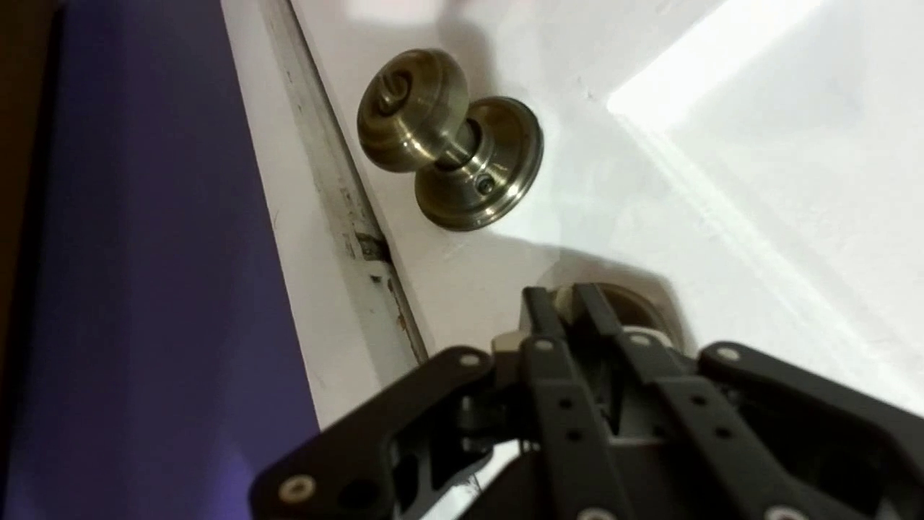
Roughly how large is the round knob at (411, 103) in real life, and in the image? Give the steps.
Actual span ≈ 4.6 cm
Endpoints: (404, 52), (421, 167)
Apparent span = sqrt((421 - 404)^2 + (167 - 52)^2) = 116 px
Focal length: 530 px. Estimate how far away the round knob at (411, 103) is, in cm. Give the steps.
Depth = focal length * actual span / apparent span = 530 * 4.6 / 116 = 21.0 cm
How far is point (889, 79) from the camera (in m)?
0.18
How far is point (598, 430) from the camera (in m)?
0.09
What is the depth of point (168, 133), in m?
0.46
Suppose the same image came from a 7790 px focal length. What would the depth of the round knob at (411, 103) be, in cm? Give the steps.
Depth = focal length * actual span / apparent span = 7790 * 4.6 / 116 = 308.9 cm
